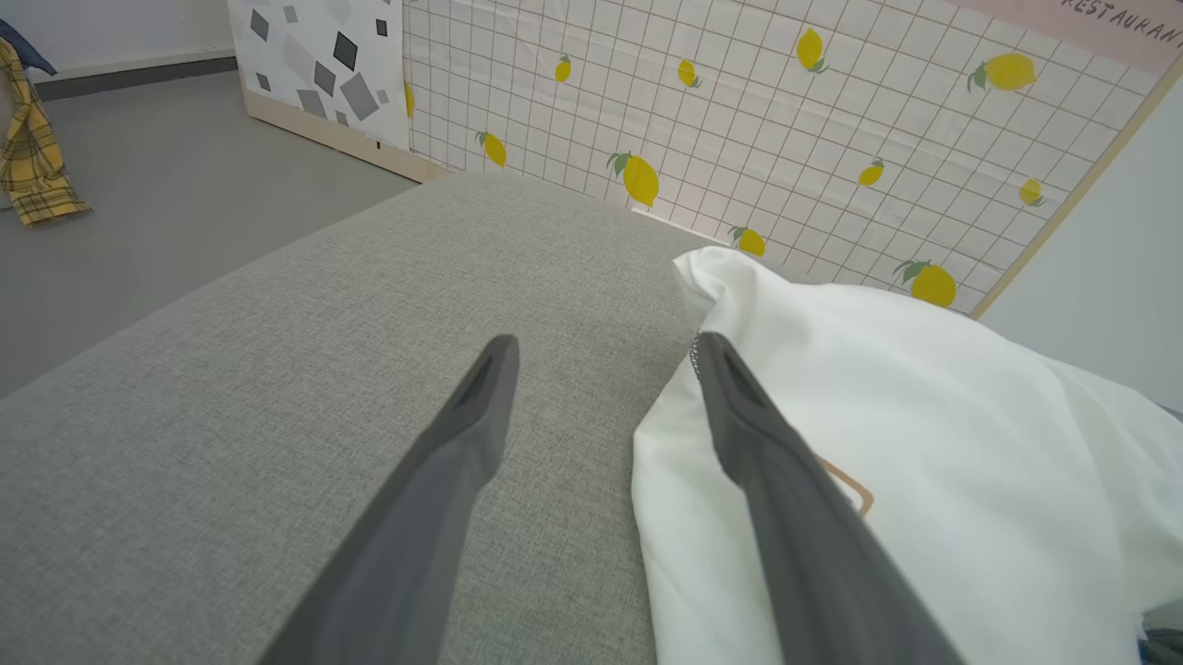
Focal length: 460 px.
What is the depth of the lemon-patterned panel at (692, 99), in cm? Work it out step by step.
Real size ≈ 119.8 cm
Endpoints: (406, 36), (1073, 184)
Apparent size = √((1073 - 406)² + (184 - 36)²) = 683 px
Depth = focal length · real size / apparent size = 460 · 119.8 / 683 = 80.7 cm
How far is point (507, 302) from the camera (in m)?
0.281
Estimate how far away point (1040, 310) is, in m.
0.903
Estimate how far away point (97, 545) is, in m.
0.151
